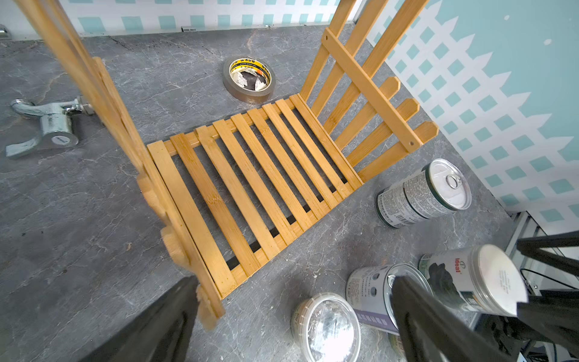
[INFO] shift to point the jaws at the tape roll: left by 87 millimetres and up by 74 millimetres
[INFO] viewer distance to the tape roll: 401 millimetres
